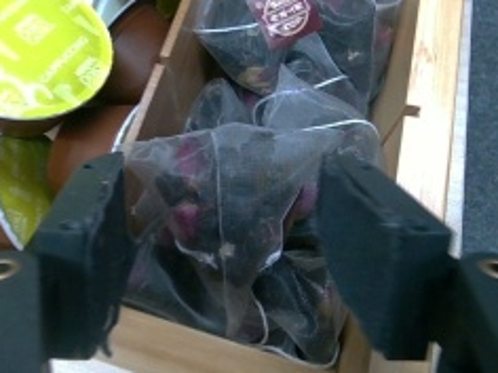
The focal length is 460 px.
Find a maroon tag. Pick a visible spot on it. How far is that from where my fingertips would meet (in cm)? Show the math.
Where the fingertips would meet: pixel (219, 184), depth ≈ 11.2 cm
Maroon tag: pixel (281, 5), depth ≈ 15.5 cm
Ahead = object depth - fingertip depth = 15.5 - 11.2 = 4.3 cm
Right of the fingertips ≈ 2.5 cm
Down from the fingertips ≈ -5.8 cm
Straight-line distance = √(ahead² + right² + down²) = √(4.3² + 2.5² + (-5.8)²) = 7.6 cm
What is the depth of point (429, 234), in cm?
6.6
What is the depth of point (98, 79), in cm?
13.9
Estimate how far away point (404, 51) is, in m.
0.137
